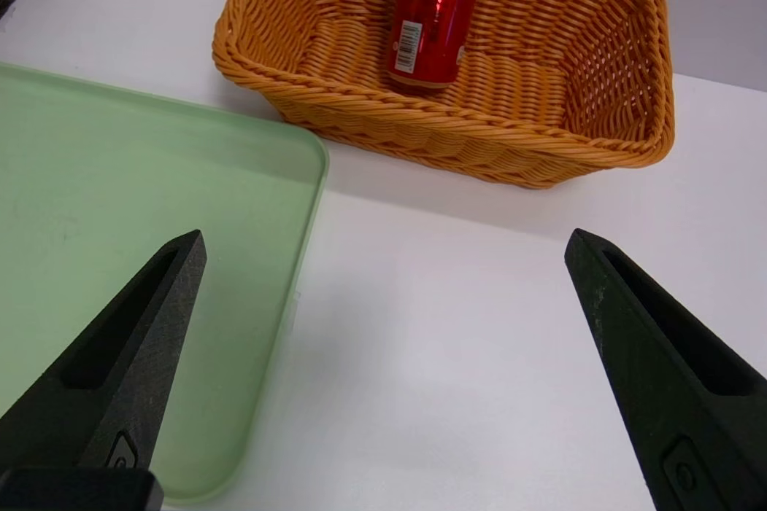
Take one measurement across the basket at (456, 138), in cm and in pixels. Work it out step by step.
True size ~ 26.3 cm
Edge pixels: (261, 94), (673, 94)
Apparent size = 673 - 261 = 412 px
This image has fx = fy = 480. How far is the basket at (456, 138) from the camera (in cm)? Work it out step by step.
Depth = focal length * true size / apparent size = 480 * 26.3 / 412 = 30.6 cm
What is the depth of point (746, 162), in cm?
40.1
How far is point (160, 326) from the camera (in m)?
0.089
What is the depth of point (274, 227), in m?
0.342
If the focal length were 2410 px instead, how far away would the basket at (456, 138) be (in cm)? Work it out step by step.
Depth = focal length * true size / apparent size = 2410 * 26.3 / 412 = 153.8 cm
